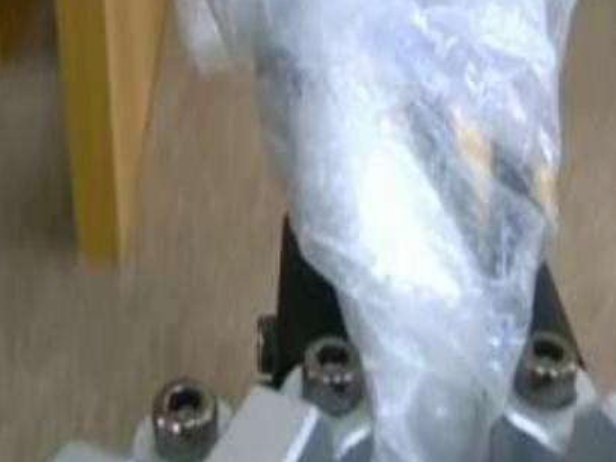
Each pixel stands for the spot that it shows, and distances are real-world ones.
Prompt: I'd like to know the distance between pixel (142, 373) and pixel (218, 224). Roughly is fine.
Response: 89 mm

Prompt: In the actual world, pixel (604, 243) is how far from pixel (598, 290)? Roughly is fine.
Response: 33 mm

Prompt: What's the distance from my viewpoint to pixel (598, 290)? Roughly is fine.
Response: 400 mm

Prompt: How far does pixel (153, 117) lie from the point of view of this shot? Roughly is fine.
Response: 467 mm

